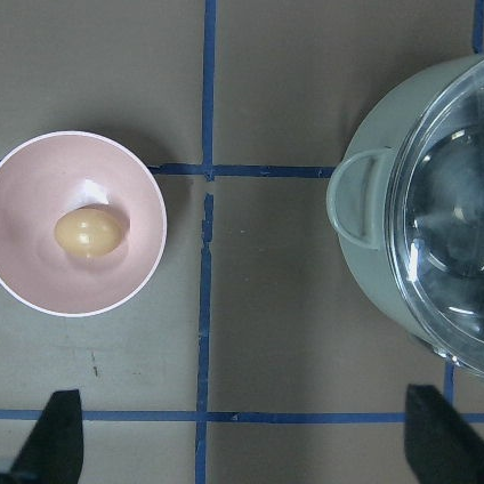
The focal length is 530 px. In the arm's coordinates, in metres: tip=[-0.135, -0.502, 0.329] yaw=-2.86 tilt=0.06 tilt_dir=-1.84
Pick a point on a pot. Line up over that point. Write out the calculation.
Pot: pixel (366, 211)
Where the gripper would land: (203, 252)
Gap right in the picture: about 0.114 m
Gap up in the picture: about 0.043 m
Picture right, in the arm's axes = (cos(yaw), sin(yaw)) = (cos(-2.86), sin(-2.86)) = (-0.961, -0.278)
Picture up, in the arm's axes = (-sin(yaw), cos(yaw)) = (0.278, -0.961)
Move = gap right * picture right + gap up * picture up = 0.114 * (-0.961, -0.278) + 0.043 * (0.278, -0.961) = (-0.098, -0.073) m
Goal = tip + move = (-0.135, -0.502) + (-0.098, -0.073) = (-0.233, -0.575) m
Distance to move = sqrt((-0.098)^2 + (-0.073)^2) = 0.122 m
Lined up to begin with (within 0.02 m)? 0.122 >= 0.02, so no
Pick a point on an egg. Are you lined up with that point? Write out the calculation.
Egg: pixel (88, 233)
Where the gripper would land: (203, 252)
Gap right in the picture: about -0.098 m
Gap up in the picture: about 0.025 m
Picture right, in the arm's axes = (cos(yaw), sin(yaw)) = (cos(-2.86), sin(-2.86)) = (-0.961, -0.278)
Picture up, in the arm's axes = (-sin(yaw), cos(yaw)) = (0.278, -0.961)
Move = gap right * picture right + gap up * picture up = -0.098 * (-0.961, -0.278) + 0.025 * (0.278, -0.961) = (0.101, 0.003) m
Goal = tip + move = (-0.135, -0.502) + (0.101, 0.003) = (-0.034, -0.499) m
Distance to move = sqrt(0.101^2 + 0.003^2) = 0.101 m
Lined up (within 0.02 m)? 0.101 >= 0.02, so no
